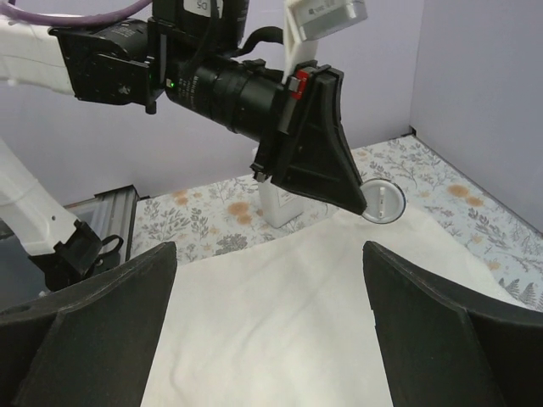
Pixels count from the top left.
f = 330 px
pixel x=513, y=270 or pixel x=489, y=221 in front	pixel x=513, y=270
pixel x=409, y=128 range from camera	91.2 centimeters
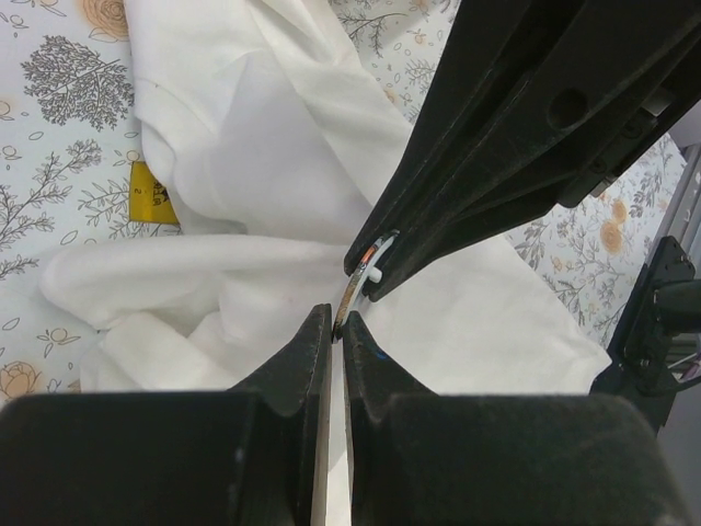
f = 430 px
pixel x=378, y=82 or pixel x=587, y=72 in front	pixel x=587, y=72
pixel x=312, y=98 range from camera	32.9 centimeters
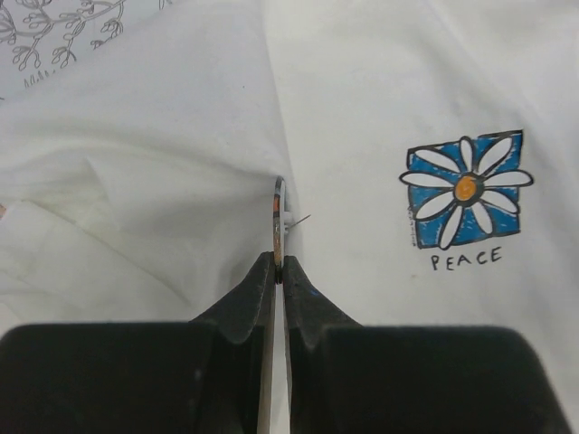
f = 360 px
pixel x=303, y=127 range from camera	22.9 centimeters
